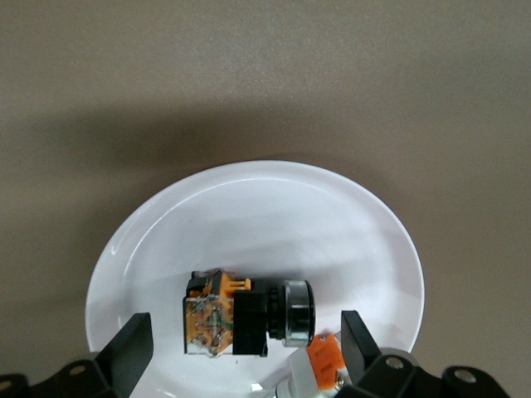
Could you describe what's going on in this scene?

A round white plate sits on a plain brownish-grey surface. On it lies a black and orange component with a clear housing and a silver ring, and another white and orange part is partly hidden near the gripper. Two black gripper fingers reach in from the bottom corners.

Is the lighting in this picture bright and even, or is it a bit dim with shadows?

A bit dim, with soft shadows

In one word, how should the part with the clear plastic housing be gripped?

Gently

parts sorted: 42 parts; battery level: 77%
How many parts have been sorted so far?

42 parts

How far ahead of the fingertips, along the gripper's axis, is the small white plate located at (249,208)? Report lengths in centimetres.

1.5

